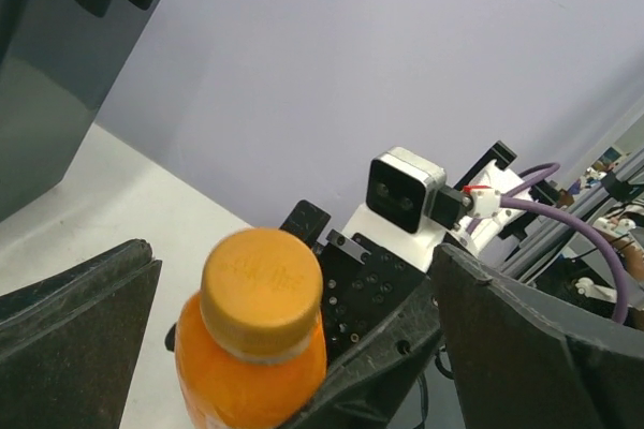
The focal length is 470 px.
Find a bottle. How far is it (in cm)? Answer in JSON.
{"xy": [250, 336], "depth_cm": 14.2}
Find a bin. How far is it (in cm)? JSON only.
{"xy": [0, 17], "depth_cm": 29.5}
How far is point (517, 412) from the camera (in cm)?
8.6
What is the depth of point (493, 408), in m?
0.099
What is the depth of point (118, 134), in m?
0.817
